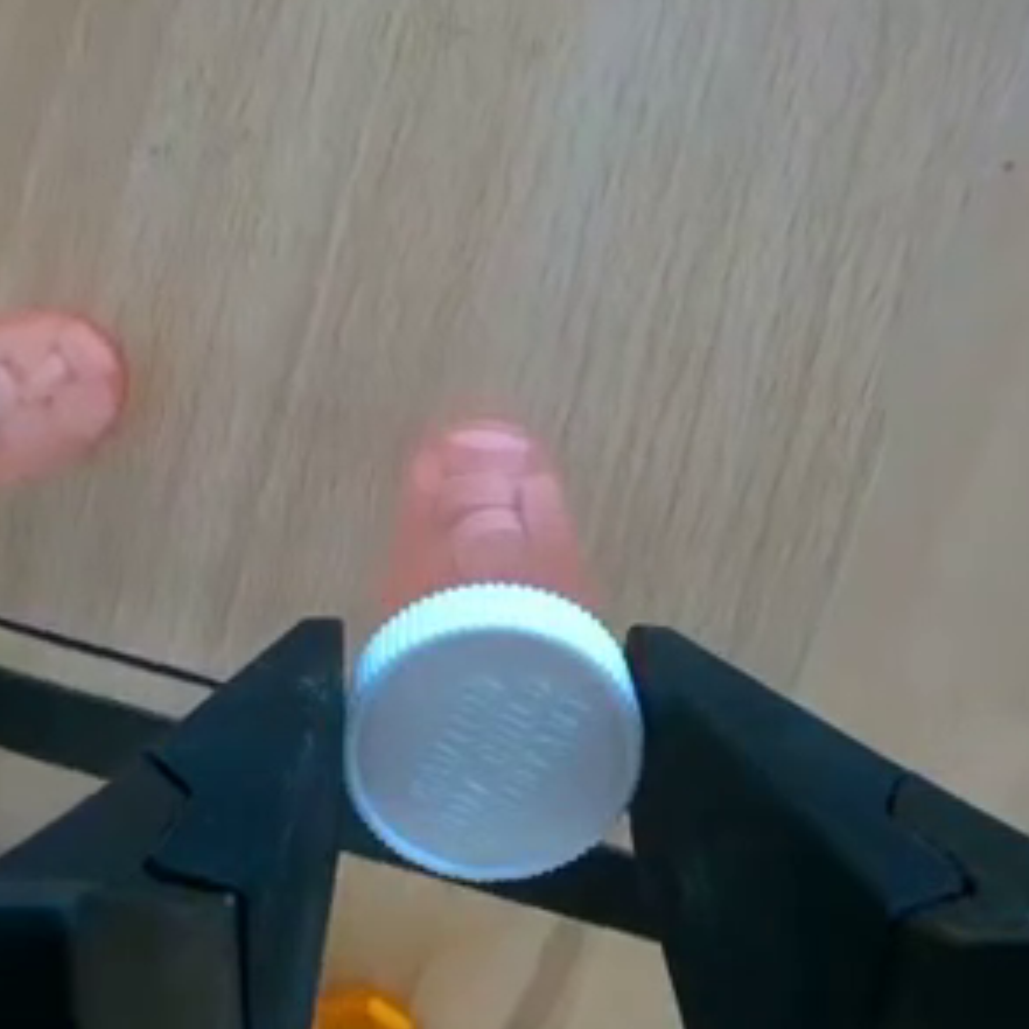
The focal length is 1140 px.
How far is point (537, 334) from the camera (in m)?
0.163
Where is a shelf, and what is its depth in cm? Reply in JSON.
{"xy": [733, 229], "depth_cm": 15.9}
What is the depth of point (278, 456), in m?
0.169
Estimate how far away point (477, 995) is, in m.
0.343
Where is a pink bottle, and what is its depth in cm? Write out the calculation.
Location: (484, 600)
Endpoints: (362, 651), (617, 651)
Size in the image = 617 - 362 = 255 px
Real size ≈ 2.1 cm
Distance = focal length · real size / size in the image = 1140 · 2.1 / 255 = 9.4 cm
